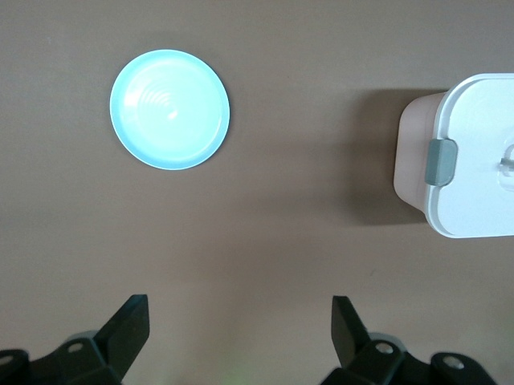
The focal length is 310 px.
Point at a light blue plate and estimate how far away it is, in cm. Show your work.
Position in the image: (170, 110)
Edges: (110, 109), (229, 109)
Size in the image = 229 - 110 = 119 px
Actual size ~ 18.6 cm
Depth = focal length * actual size / size in the image = 310 * 18.6 / 119 = 48.5 cm
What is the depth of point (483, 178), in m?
0.45
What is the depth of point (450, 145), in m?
0.42
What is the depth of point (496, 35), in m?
0.56
